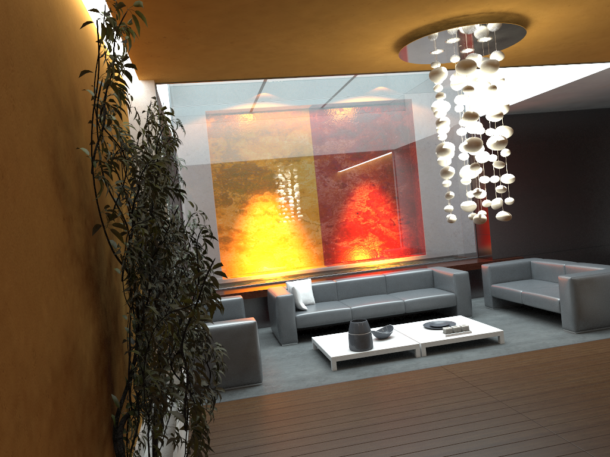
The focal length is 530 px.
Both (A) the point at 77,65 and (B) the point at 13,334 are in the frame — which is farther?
(A) the point at 77,65

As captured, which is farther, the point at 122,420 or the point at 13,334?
the point at 122,420

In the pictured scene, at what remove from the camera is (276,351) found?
261 inches

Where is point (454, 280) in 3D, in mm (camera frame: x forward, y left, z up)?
(7327, -2070, -723)

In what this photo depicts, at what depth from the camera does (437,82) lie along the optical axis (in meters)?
4.20

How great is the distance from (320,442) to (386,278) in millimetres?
4206

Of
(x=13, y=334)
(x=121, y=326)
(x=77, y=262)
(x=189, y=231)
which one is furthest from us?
(x=189, y=231)

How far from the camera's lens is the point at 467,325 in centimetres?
602

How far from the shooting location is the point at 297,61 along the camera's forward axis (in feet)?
14.9

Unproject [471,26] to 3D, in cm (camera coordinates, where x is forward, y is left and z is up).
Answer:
(386, -122, 148)

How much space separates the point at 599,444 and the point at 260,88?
681 cm

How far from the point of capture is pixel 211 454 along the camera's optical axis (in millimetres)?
3846

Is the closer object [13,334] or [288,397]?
[13,334]

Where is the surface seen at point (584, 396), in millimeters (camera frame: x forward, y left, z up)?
(4220, -2234, -1344)

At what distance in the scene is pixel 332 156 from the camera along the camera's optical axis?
877 cm

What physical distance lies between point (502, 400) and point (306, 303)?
3531 millimetres

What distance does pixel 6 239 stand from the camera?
56.0 inches

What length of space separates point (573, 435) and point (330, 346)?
288cm

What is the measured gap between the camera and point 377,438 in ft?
12.6

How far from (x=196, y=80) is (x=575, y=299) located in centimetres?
478

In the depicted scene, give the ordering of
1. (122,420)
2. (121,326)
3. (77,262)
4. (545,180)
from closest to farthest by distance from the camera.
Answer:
(77,262), (122,420), (121,326), (545,180)

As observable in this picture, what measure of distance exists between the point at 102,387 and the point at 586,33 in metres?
4.67

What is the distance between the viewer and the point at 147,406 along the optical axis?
8.22 feet
